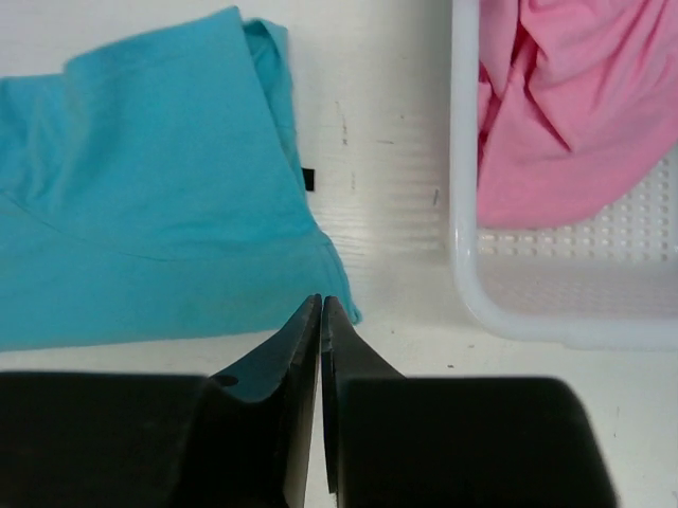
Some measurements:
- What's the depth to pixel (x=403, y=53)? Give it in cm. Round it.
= 31
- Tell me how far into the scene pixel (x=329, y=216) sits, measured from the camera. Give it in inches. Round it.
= 12
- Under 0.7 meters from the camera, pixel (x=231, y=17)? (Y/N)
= Y
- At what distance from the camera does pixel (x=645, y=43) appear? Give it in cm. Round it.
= 25
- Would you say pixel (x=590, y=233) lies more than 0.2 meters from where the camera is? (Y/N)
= Y
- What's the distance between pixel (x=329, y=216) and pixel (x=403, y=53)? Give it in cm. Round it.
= 13
